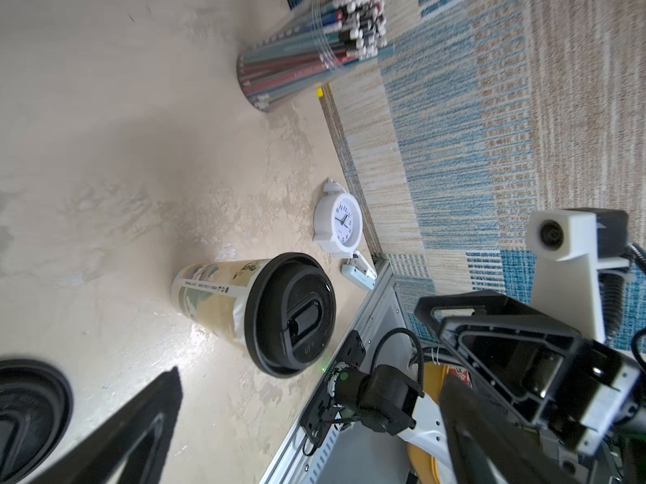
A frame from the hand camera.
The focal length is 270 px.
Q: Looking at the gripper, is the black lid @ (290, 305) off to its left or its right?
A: left
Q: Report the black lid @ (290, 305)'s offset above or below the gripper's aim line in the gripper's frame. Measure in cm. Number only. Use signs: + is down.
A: +4.1
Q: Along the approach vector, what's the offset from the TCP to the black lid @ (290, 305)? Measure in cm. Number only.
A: 8.9
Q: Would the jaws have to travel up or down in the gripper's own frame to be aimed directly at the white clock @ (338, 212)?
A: down
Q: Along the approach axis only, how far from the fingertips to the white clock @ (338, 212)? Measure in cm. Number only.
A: 40.2
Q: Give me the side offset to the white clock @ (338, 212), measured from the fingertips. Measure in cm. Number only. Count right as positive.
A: +5.0
